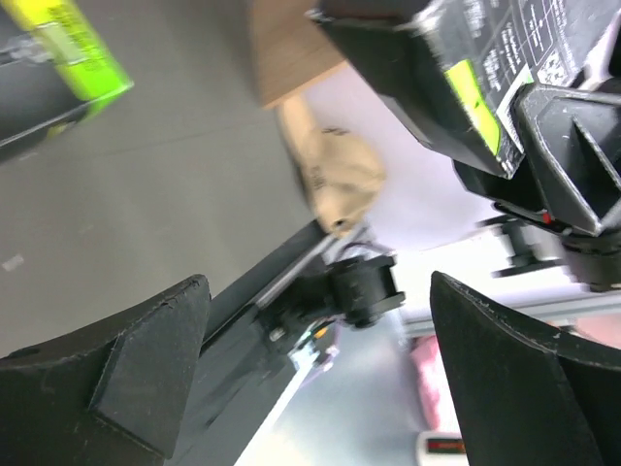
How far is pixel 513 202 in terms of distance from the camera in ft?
0.726

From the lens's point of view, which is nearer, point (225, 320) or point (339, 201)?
point (225, 320)

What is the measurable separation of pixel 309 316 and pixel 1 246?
1.149ft

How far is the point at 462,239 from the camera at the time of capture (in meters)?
0.756

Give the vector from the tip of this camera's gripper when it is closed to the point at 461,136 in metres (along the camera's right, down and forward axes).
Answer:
(0.059, -0.059, 0.005)

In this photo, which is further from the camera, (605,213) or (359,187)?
(359,187)

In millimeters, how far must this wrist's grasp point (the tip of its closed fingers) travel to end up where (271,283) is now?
382

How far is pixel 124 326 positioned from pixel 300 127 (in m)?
0.618

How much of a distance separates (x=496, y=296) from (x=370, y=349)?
1.055 ft

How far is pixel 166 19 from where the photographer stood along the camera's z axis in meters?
0.482

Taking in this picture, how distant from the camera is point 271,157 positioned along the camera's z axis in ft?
1.966

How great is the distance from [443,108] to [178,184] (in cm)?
35.6

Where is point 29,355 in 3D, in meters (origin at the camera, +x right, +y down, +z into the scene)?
(-0.055, 0.023, 0.072)

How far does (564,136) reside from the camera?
6.65 inches

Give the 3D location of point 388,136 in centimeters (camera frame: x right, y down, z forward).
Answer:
(14.0, -18.6, 72.7)

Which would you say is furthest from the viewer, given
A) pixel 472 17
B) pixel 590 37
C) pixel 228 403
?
pixel 228 403

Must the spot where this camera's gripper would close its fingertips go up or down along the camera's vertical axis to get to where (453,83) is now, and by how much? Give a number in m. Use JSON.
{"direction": "up", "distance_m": 0.069}

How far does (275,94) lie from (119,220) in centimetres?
33.8

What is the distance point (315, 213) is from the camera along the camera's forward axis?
2.192 feet

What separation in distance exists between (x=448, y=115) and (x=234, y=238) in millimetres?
379

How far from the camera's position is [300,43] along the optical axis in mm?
578

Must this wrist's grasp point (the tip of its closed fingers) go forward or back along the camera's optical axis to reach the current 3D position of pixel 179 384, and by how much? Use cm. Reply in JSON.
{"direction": "back", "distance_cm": 3.0}

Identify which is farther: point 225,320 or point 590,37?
point 225,320

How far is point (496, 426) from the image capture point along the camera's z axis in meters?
0.092

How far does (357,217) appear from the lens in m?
0.753

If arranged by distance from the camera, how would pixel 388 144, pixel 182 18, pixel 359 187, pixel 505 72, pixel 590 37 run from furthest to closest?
pixel 388 144
pixel 359 187
pixel 182 18
pixel 590 37
pixel 505 72

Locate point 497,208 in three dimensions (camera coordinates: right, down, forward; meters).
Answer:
(0.116, -0.016, 0.240)
